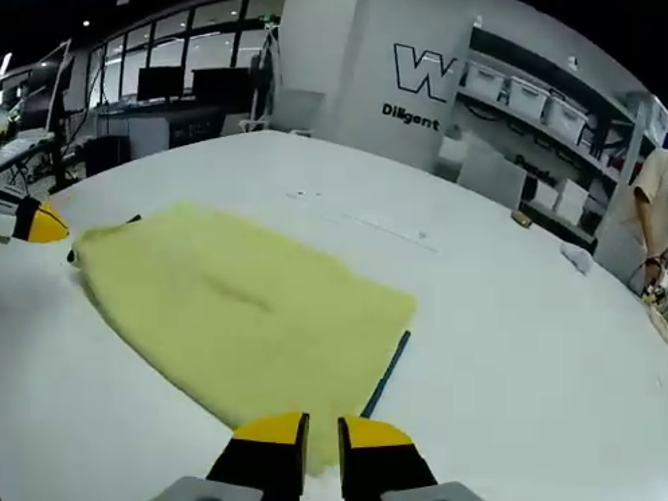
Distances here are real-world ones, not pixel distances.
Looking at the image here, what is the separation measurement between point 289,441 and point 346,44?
2620 millimetres

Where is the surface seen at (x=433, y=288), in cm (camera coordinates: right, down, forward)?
(12.7, 4.5, 34.4)

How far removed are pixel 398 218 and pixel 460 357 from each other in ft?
1.019

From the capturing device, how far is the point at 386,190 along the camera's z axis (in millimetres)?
650

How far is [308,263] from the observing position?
32.0 centimetres

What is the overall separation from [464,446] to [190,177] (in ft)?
1.975

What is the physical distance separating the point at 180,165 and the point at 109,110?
101.33 inches

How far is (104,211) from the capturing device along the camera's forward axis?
1.145 feet

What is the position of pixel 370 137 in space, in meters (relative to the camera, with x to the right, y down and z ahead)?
(0.348, -1.063, 2.503)

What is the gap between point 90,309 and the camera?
193 millimetres

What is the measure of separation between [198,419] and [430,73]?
2741 millimetres

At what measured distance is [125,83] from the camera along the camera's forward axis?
3.314 m

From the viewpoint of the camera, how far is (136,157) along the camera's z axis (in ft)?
6.086

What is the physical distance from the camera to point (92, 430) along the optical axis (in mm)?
108

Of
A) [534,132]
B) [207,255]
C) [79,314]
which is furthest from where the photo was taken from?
[534,132]

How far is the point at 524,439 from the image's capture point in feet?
0.559

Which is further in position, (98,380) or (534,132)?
(534,132)

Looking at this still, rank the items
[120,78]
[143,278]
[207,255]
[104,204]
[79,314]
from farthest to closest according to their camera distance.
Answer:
[120,78] → [104,204] → [207,255] → [143,278] → [79,314]

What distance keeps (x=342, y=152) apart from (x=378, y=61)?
75.32 inches

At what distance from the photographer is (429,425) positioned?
180 millimetres

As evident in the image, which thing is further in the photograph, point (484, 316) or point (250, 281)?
point (484, 316)

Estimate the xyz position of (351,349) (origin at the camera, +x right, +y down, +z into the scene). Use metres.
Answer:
(0.016, 0.083, 0.228)

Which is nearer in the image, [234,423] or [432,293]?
[234,423]
